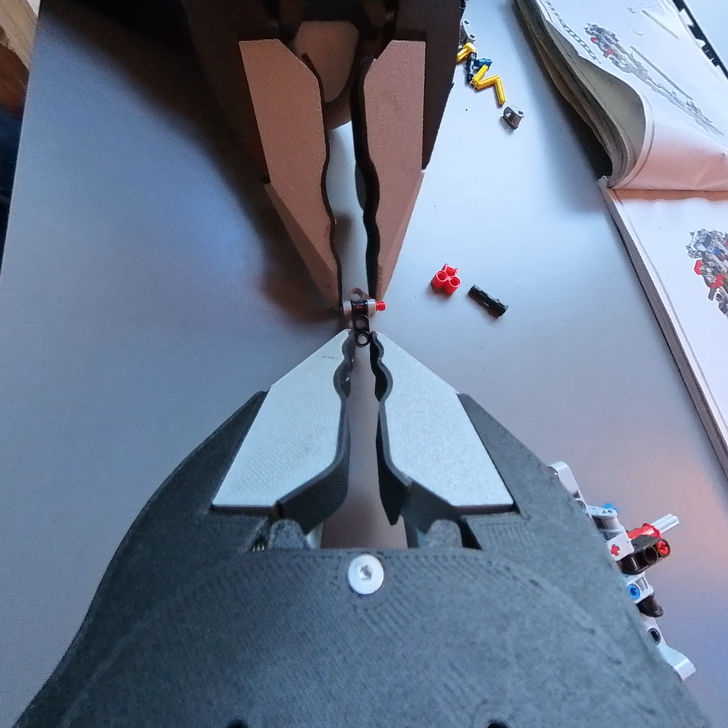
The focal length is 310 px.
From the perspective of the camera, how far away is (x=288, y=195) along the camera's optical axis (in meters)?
0.124

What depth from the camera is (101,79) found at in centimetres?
17.9

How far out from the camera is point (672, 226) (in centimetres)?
22.8

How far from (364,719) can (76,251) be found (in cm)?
20.4

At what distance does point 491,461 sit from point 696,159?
30.5 cm

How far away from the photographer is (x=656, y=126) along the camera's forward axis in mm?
203

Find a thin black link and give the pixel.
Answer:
(360, 327)

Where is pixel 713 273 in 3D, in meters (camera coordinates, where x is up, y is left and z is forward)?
(0.066, -0.252, 0.220)

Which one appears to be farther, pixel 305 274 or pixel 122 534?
pixel 305 274

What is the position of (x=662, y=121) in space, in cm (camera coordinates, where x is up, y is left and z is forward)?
(16.2, -20.0, 20.5)

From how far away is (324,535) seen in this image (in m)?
0.134

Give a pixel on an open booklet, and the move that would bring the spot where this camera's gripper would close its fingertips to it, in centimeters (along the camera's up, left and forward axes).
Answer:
(669, 138), offset (13.9, -20.8, 5.5)

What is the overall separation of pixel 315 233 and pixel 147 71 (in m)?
0.174

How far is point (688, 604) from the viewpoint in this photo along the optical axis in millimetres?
154

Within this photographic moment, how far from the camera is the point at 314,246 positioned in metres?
0.134

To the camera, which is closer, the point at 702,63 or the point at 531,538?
the point at 531,538

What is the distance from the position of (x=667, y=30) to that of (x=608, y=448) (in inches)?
17.40

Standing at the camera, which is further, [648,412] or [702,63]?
[702,63]

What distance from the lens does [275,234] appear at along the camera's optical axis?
0.171 meters
